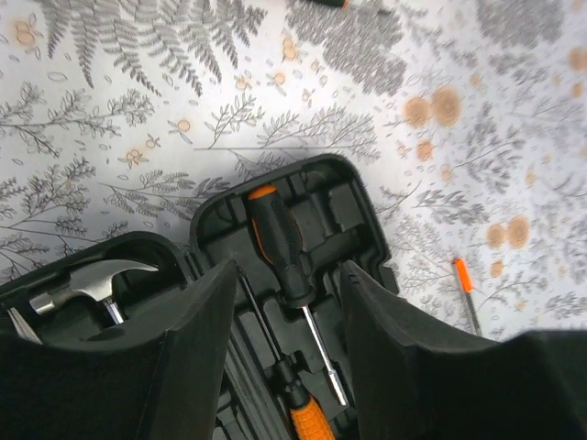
Check: pixel (537, 174) nearer than 30 in to camera?
yes
Check: pixel (54, 28) nearer than 7.1 in to camera?
no
Check: pixel (174, 402) nearer than 2 in to camera?
no
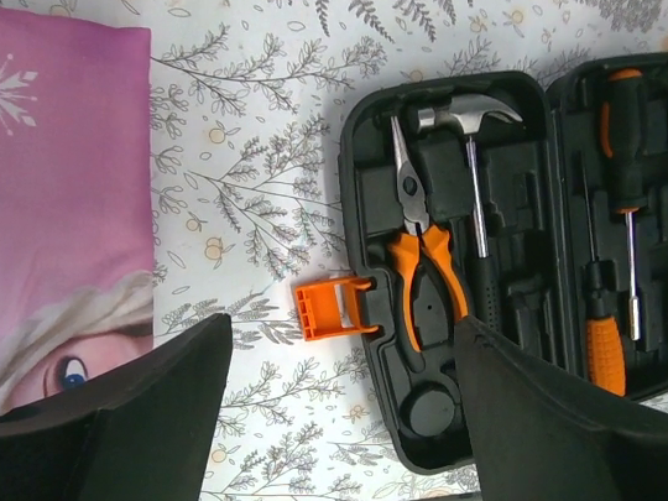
Check: pixel (392, 463) nearer than 6.8 in to camera?
no
Check: pixel (651, 239) nearer than 20 in to camera?
yes
Check: pixel (410, 156) nearer than 7.9 in to camera?
no
